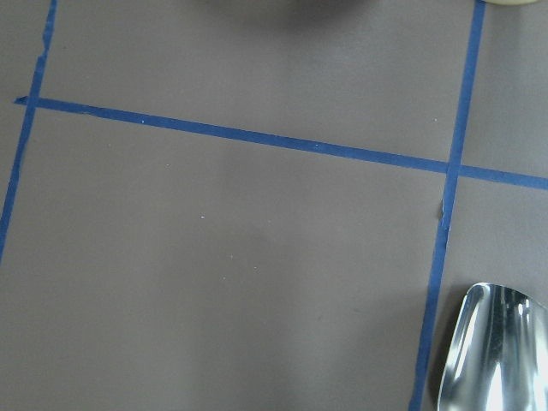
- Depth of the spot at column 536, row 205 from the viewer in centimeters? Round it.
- 34cm
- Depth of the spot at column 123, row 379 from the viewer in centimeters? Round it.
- 36cm
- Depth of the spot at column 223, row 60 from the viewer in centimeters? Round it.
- 37cm
